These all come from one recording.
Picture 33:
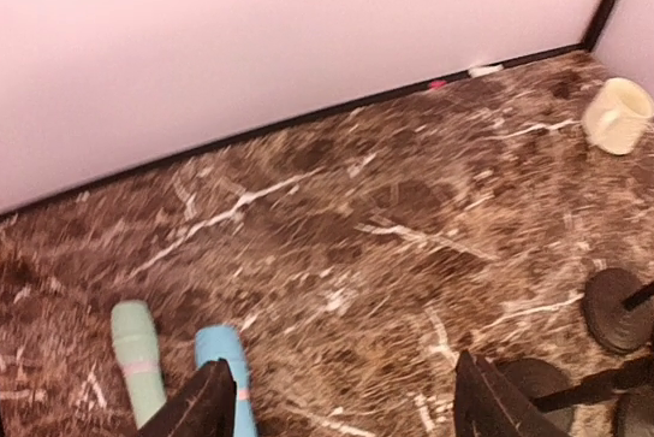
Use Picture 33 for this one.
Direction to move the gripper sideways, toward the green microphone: left.
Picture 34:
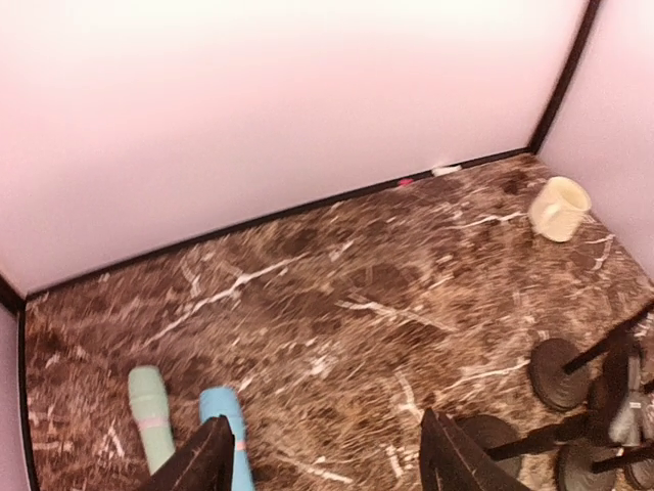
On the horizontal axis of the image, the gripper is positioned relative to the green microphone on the right.
